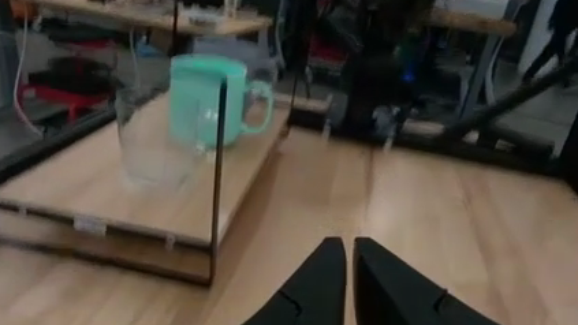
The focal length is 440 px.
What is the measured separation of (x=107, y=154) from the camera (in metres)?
0.47

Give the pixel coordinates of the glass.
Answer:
(156, 141)

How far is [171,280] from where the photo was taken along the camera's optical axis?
1.256 ft

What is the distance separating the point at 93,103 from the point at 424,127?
2.22 meters

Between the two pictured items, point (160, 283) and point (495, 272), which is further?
point (495, 272)

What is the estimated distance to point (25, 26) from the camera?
9.641 feet

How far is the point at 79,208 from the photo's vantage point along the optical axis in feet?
1.26

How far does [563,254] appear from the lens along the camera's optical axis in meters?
0.50

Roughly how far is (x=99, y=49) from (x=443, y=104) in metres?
2.43

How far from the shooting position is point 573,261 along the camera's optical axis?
0.49 meters

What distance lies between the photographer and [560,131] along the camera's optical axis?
77.9 cm

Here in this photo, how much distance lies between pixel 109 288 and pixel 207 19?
1.99 meters

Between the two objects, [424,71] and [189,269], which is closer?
[189,269]

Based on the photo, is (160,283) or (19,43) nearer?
(160,283)

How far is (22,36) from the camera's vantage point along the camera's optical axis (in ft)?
9.66

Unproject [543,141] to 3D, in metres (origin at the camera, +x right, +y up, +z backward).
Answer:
(0.463, 0.039, -0.777)

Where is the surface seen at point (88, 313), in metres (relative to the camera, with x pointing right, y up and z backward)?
(-0.152, -0.115, -0.339)

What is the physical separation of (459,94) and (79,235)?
247.3 centimetres
